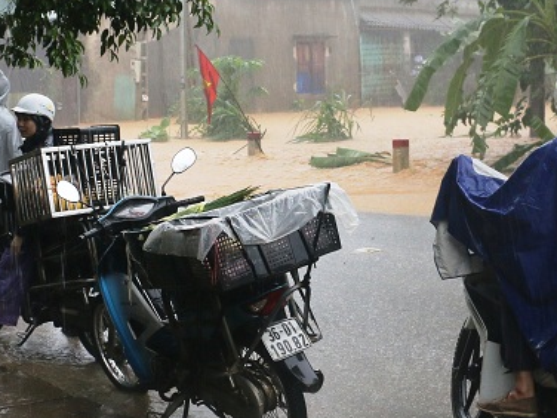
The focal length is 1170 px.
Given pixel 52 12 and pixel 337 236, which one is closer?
pixel 337 236

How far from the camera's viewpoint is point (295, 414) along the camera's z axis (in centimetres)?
526

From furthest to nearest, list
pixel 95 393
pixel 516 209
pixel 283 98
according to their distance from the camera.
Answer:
1. pixel 283 98
2. pixel 95 393
3. pixel 516 209

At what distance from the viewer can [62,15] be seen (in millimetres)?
6941

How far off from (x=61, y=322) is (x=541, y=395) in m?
3.26

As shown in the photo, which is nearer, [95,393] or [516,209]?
[516,209]

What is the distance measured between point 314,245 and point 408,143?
16.0 meters

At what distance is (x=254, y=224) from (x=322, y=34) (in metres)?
31.4

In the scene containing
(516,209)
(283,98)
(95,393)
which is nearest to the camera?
(516,209)

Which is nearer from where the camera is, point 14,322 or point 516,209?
point 516,209

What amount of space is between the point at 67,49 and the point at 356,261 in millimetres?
4973

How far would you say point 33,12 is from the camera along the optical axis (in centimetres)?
686

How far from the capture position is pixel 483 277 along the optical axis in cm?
512

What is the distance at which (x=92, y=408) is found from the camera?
608 centimetres

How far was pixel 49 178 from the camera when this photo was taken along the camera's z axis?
22.4ft

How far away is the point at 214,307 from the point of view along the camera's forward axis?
5.21 metres

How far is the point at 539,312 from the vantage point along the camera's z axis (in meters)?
4.75

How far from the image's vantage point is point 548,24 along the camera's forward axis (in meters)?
16.6

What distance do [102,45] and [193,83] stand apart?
24276 mm

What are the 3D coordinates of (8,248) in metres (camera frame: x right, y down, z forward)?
(-1.75, 0.25, 7.53)

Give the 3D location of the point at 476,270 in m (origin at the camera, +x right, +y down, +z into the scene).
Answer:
(0.85, 0.26, 5.10)

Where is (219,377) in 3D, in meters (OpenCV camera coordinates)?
(-0.26, 0.75, 5.31)

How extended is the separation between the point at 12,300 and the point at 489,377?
3.37 metres
